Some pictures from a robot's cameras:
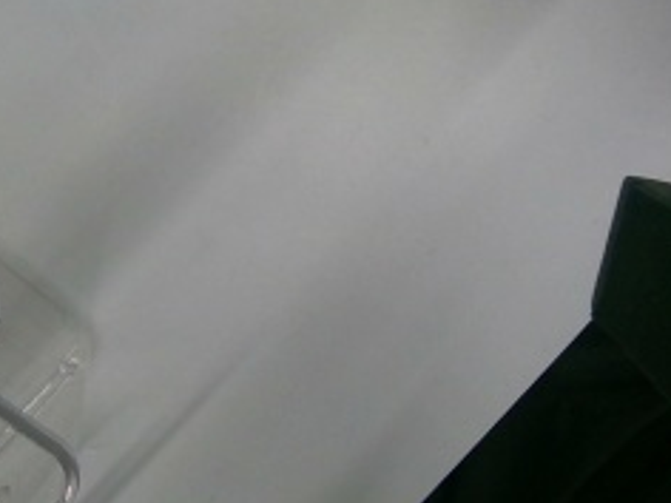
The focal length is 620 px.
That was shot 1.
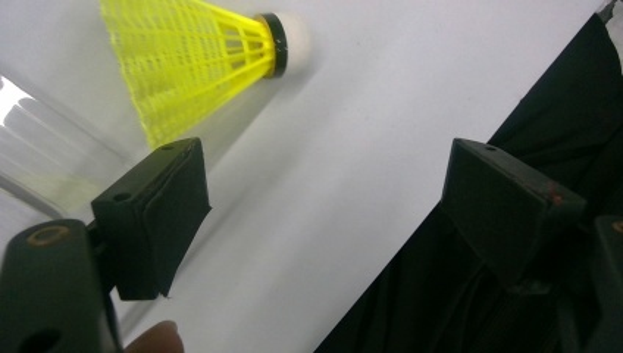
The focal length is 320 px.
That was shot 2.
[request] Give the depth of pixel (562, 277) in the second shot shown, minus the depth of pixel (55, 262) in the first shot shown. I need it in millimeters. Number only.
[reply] -99
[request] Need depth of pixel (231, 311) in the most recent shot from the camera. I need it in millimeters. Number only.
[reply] 168
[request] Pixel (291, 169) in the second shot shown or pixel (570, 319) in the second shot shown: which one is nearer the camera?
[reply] pixel (570, 319) in the second shot shown
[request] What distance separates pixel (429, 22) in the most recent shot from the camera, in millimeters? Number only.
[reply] 180
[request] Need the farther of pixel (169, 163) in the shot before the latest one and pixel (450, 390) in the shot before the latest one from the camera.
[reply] pixel (450, 390) in the shot before the latest one
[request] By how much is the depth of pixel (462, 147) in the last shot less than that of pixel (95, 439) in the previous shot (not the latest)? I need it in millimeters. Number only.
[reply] 79
